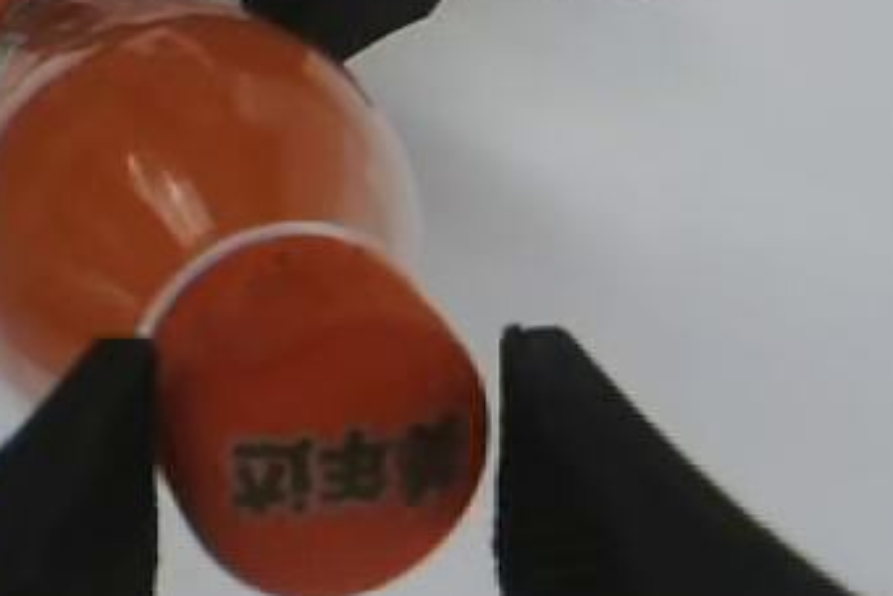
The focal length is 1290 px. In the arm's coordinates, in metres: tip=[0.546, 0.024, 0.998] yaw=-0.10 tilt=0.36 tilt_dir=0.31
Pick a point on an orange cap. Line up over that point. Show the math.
Orange cap: pixel (316, 450)
Going straight down, the gripper lands at: (338, 434)
Offset right in the image: about -0.005 m
Offset up in the image: about 0.004 m
Image right, in the arm's axes = (cos(yaw), sin(yaw)) = (cos(-0.10), sin(-0.10)) = (0.995, -0.100)
Image up, in the arm's axes = (-sin(yaw), cos(yaw)) = (0.100, 0.995)
Move = offset right * image right + offset up * image up = -0.005 * (0.995, -0.100) + 0.004 * (0.100, 0.995) = (-0.005, 0.004) m
Target = tip + move = (0.546, 0.024) + (-0.005, 0.004) = (0.541, 0.028) m
Length of the move = sqrt((-0.005)^2 + 0.004^2) = 0.006 m
Lined up to begin with (within 0.02 m)? 0.006 < 0.02, so yes
